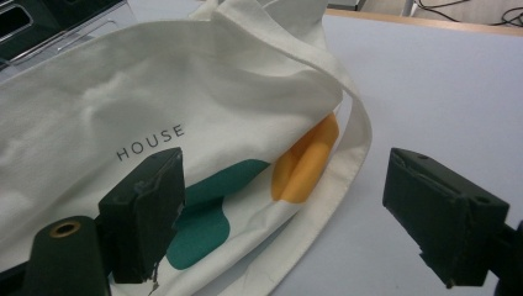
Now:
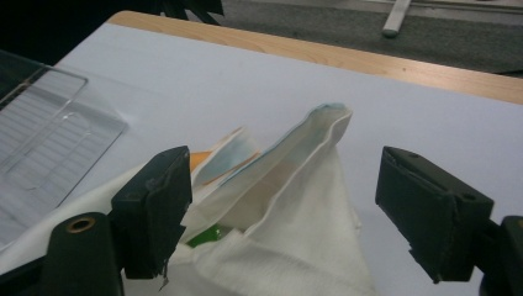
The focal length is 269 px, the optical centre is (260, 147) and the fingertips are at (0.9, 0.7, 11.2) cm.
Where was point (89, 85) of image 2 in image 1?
[126, 4]
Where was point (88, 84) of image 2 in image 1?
[125, 4]
